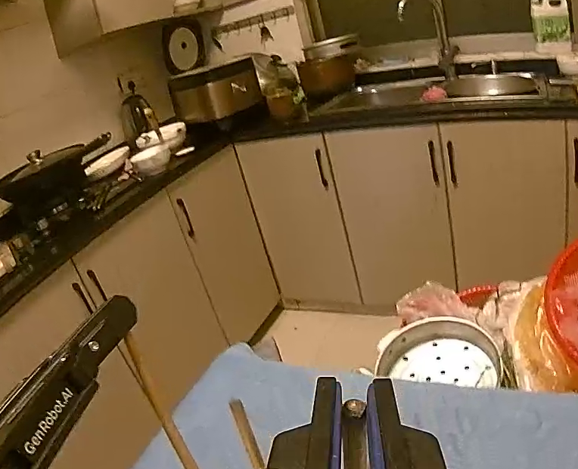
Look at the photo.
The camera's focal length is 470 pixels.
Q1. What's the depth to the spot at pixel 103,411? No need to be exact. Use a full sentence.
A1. From the viewpoint of this photo, the spot at pixel 103,411 is 1.13 metres away.

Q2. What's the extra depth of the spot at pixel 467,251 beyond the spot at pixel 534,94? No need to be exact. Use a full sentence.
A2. The spot at pixel 467,251 is more remote from the camera than the spot at pixel 534,94 by 0.23 metres.

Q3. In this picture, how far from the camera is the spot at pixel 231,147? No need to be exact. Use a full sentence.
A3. The picture puts the spot at pixel 231,147 at a depth of 1.61 metres.

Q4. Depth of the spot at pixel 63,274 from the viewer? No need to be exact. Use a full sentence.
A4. The depth of the spot at pixel 63,274 is 1.05 metres.

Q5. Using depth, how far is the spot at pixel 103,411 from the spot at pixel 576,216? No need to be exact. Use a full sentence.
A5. The distance separating the spot at pixel 103,411 and the spot at pixel 576,216 is roughly 1.45 metres.

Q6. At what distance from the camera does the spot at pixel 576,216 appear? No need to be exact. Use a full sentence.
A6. In this image, the depth of the spot at pixel 576,216 is roughly 1.17 metres.

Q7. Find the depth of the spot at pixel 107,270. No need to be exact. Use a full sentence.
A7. Measured from the camera, the spot at pixel 107,270 is 1.17 metres away.

